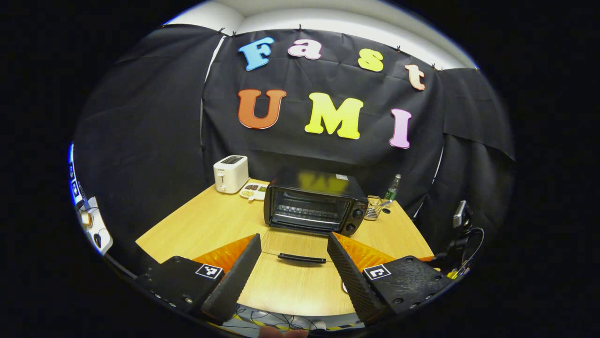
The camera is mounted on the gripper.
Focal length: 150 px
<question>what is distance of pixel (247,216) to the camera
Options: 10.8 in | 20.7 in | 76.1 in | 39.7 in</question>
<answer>20.7 in</answer>
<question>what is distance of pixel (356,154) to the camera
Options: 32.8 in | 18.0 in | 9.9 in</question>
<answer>32.8 in</answer>
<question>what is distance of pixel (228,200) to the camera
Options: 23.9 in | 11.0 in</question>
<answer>23.9 in</answer>
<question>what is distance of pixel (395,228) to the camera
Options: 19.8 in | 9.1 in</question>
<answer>19.8 in</answer>
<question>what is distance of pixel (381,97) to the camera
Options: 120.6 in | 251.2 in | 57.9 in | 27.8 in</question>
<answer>27.8 in</answer>
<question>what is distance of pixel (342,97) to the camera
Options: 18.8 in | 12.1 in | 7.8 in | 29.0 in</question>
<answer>29.0 in</answer>
